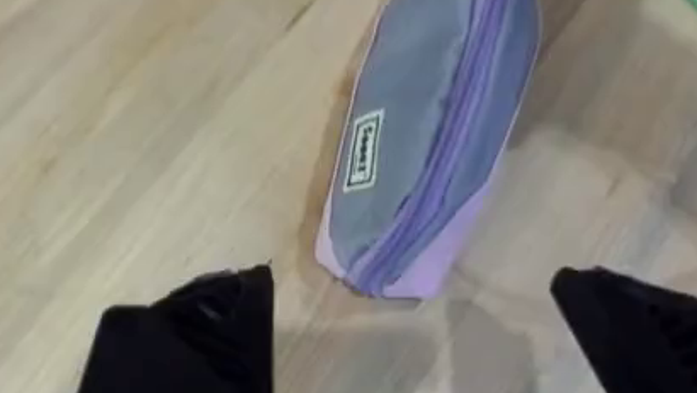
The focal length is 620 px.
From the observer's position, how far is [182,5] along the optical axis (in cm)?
38.3

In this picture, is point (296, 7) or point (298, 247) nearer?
point (298, 247)

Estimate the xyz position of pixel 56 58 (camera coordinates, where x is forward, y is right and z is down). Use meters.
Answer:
(0.362, -0.176, -0.084)

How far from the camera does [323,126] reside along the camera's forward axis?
1.207ft

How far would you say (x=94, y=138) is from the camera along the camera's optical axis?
1.143 feet

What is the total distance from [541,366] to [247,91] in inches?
8.88

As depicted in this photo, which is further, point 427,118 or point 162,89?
point 162,89

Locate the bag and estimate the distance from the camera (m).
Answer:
(441, 111), 0.276 m

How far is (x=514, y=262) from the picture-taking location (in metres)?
0.356

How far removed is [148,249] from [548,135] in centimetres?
24.1

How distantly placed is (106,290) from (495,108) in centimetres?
21.9

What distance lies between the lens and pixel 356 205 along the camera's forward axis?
0.297 metres

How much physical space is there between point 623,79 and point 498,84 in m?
0.144

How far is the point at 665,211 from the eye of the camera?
1.236 ft

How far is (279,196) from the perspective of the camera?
1.152ft

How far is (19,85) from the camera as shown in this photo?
1.159 feet

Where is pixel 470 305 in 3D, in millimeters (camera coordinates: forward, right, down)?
(345, 65, 60)

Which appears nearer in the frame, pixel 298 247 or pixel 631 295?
pixel 631 295
